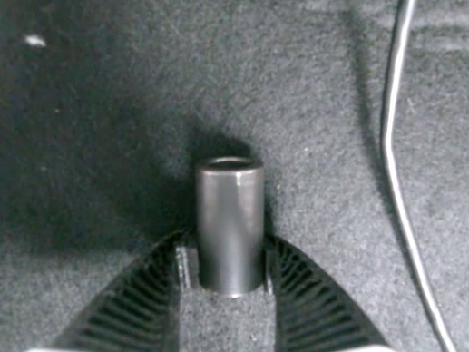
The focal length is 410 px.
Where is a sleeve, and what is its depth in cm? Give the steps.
Location: (229, 219)
Edge pixels: (229, 156), (229, 297)
Apparent size = 297 - 156 = 141 px
Actual size ≈ 3.8 cm
Depth = focal length · actual size / apparent size = 410 · 3.8 / 141 = 11.0 cm
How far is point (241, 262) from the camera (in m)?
0.11
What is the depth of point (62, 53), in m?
0.12
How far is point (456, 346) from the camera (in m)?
0.14
